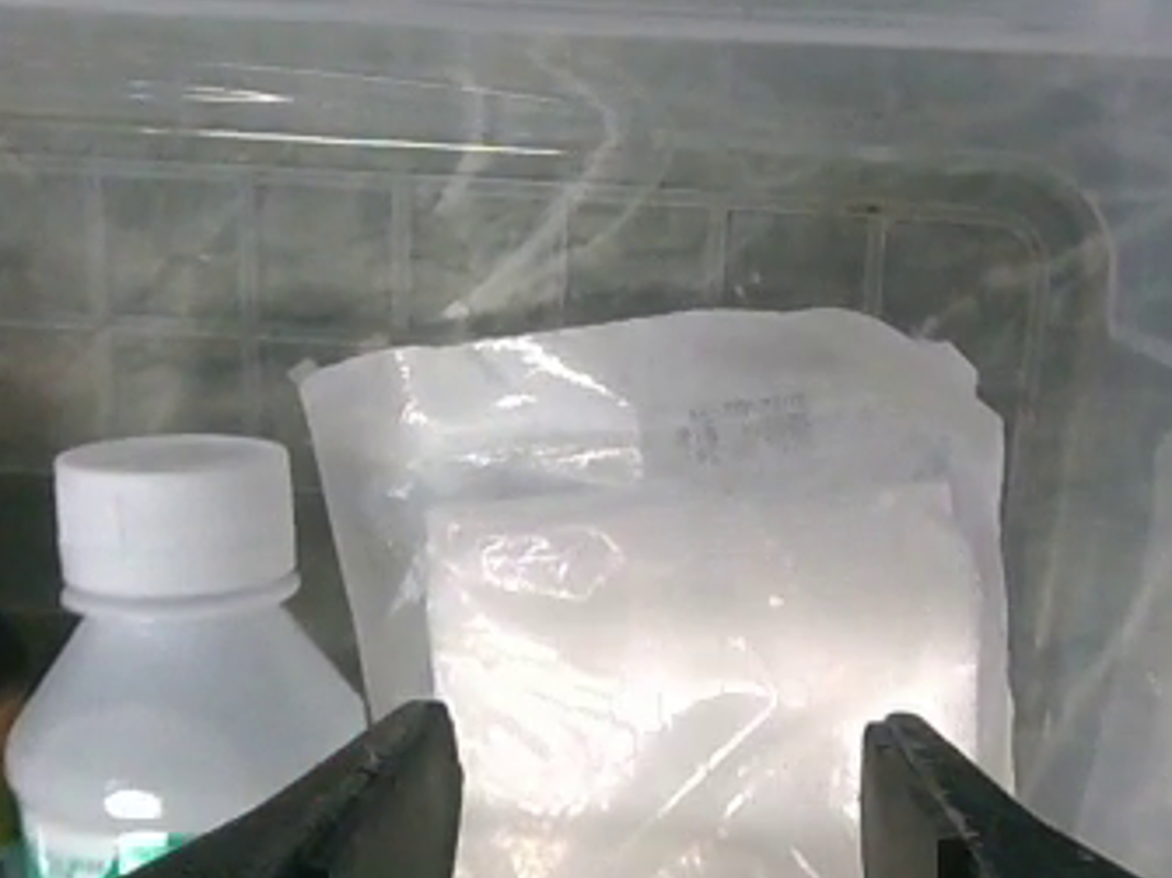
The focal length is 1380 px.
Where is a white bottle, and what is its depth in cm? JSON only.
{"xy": [190, 701], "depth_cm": 17.0}
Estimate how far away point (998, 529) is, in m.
0.197
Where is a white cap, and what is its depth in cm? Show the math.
Pixel: (169, 519)
Edge pixels: (61, 527), (291, 509)
Apparent size = √((291 − 61)² + (527 − 509)²) = 231 px
Physical size ≈ 2.7 cm
Depth = focal length × physical size / apparent size = 1380 × 2.7 / 231 = 16.1 cm
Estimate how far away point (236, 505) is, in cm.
17.0
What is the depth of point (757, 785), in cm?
19.5
